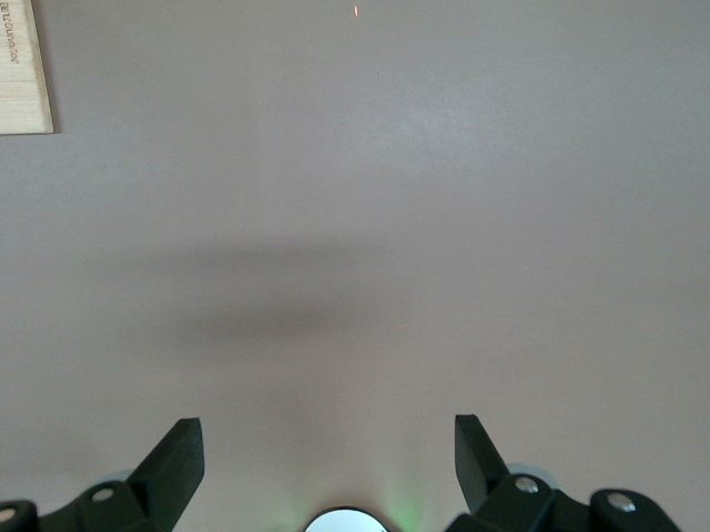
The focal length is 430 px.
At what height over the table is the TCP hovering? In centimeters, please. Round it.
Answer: 45 centimeters.
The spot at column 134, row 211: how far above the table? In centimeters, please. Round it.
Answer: 0 centimeters.
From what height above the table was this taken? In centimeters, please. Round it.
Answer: 60 centimeters.
